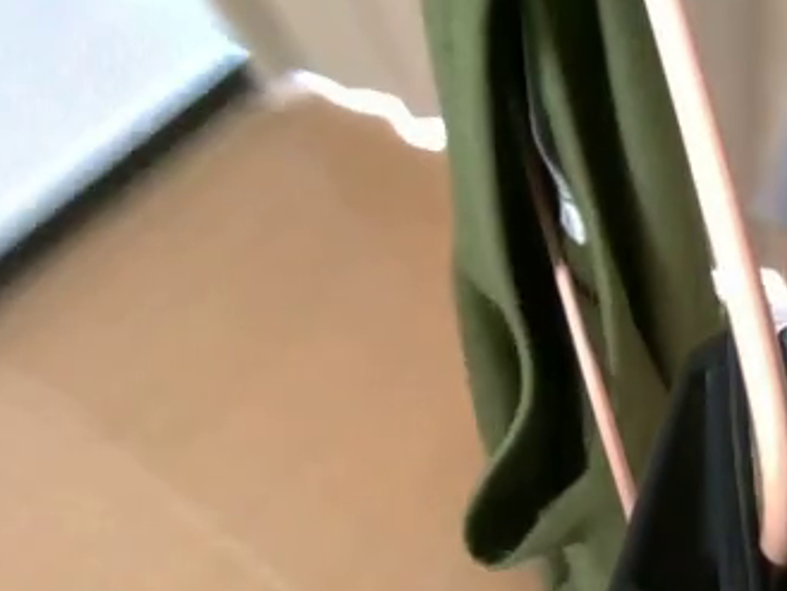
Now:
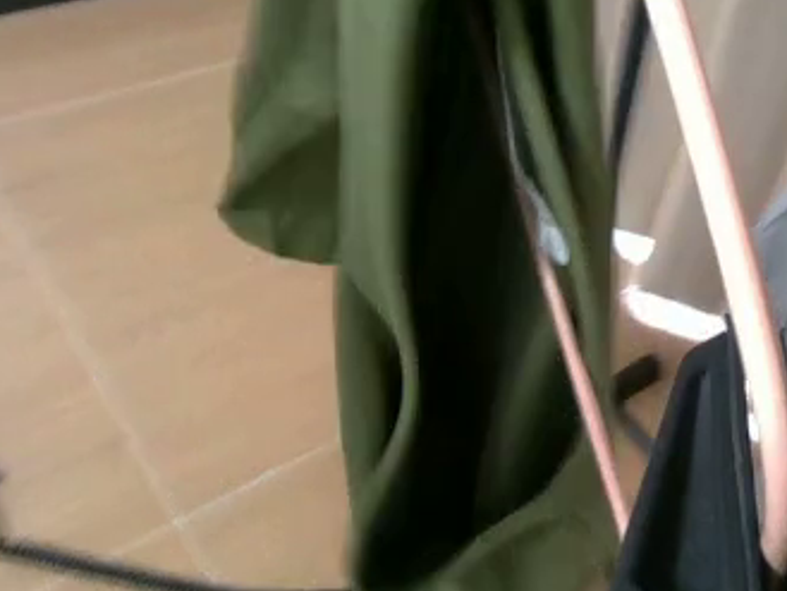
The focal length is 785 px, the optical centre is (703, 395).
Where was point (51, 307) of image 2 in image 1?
[186, 517]
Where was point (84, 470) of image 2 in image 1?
out of view
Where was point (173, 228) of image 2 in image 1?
[251, 403]
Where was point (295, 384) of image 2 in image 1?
[416, 495]
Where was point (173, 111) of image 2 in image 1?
[203, 299]
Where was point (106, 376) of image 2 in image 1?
[257, 558]
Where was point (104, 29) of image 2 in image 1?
[114, 254]
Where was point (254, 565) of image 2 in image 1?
out of view
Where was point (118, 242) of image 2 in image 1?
[212, 437]
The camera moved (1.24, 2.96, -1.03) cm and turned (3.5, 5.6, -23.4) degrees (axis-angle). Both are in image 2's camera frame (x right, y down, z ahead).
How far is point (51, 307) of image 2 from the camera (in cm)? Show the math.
Same point in image 1: (186, 517)
Lens distortion: too large to triangulate
Estimated depth ≈ 112.7 cm
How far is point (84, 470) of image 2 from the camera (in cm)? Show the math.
Same point in image 1: out of view, so can't triangulate
Estimated depth ≈ 102.6 cm
